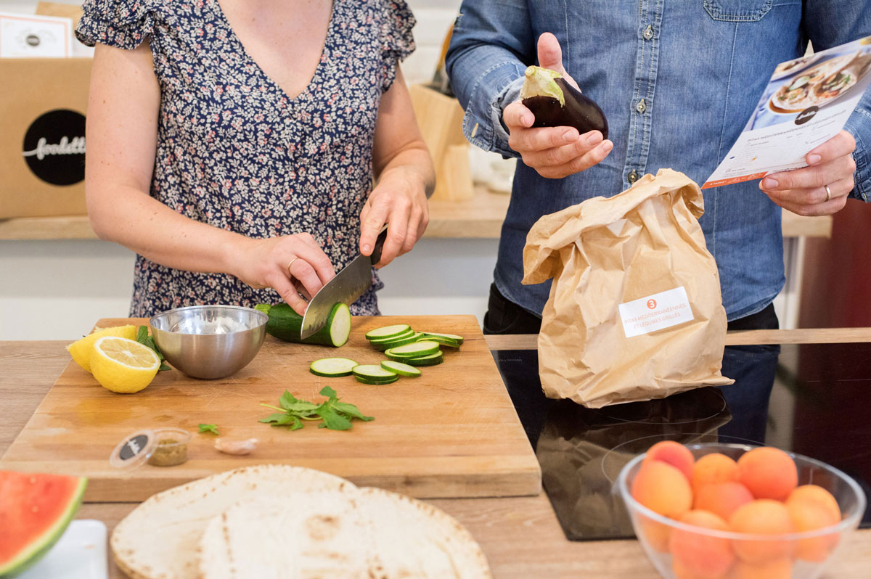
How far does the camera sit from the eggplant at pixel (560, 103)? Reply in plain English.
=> 1.49 metres.
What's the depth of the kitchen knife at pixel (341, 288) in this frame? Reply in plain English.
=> It's roughly 1.67 metres from the lens.
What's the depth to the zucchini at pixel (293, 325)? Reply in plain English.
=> About 1.63 metres.
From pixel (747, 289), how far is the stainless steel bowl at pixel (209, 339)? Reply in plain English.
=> Just about 0.82 metres.
